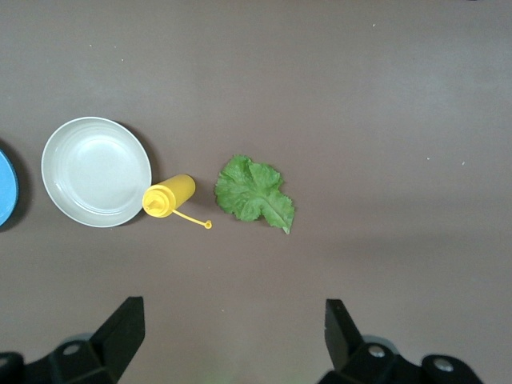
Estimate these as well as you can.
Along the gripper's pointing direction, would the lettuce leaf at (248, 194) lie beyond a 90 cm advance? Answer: no
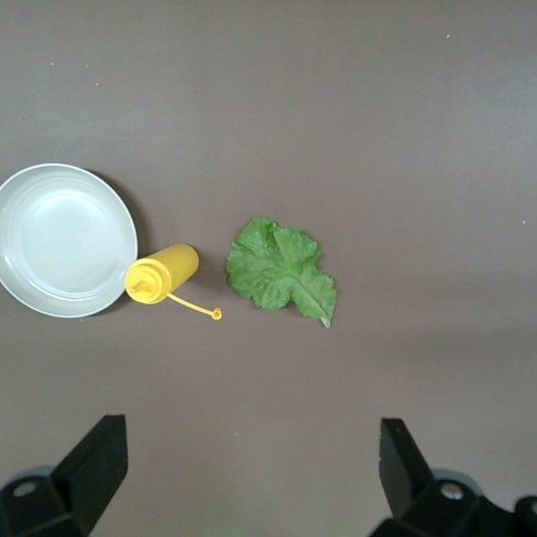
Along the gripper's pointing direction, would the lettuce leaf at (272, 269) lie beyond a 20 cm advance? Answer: yes
